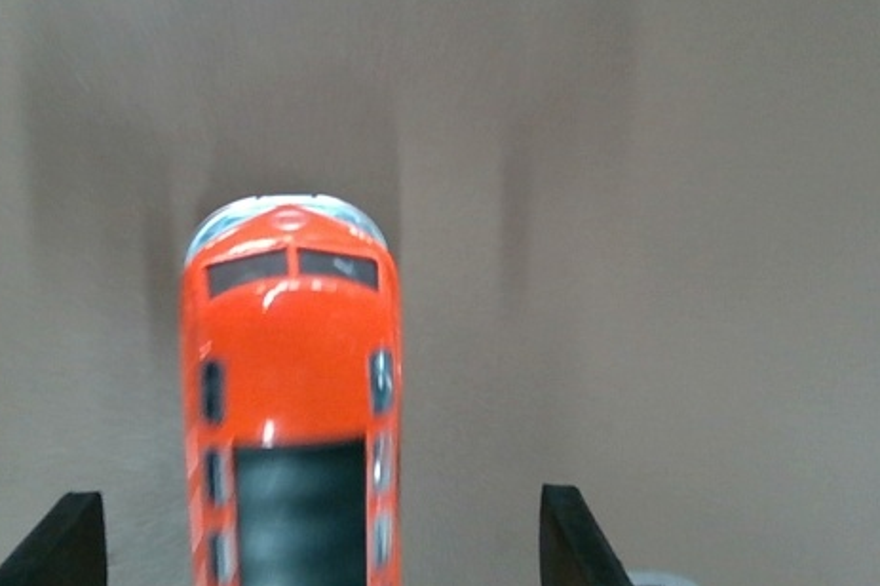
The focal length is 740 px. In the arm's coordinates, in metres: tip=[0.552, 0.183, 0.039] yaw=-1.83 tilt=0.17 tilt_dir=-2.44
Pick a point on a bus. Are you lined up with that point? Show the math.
Bus: at (297, 427)
Where the gripper would land: (326, 503)
Error right in the picture: about -0.006 m
Error up in the picture: about 0.025 m
Picture right, in the arm's axes = (cos(yaw), sin(yaw)) = (cos(-1.83), sin(-1.83)) = (-0.256, -0.967)
Picture up, in the arm's axes = (-sin(yaw), cos(yaw)) = (0.967, -0.256)
Move = error right * picture right + error up * picture up = -0.006 * (-0.256, -0.967) + 0.025 * (0.967, -0.256) = (0.026, -0.001) m
Target = tip + move = (0.552, 0.183) + (0.026, -0.001) = (0.578, 0.182) m
Length of the move = sqrt(0.026^2 + (-0.001)^2) = 0.026 m
Lined up (within 0.02 m)? 0.026 >= 0.02, so no
